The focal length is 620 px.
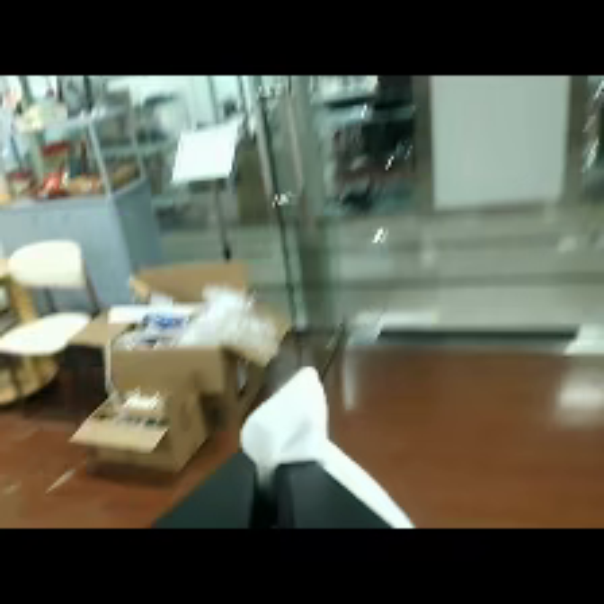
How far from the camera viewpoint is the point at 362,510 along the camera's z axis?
13.9cm

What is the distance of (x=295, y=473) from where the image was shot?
16.3cm

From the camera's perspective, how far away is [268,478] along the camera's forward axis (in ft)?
0.542

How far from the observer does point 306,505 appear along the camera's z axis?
14.4 cm
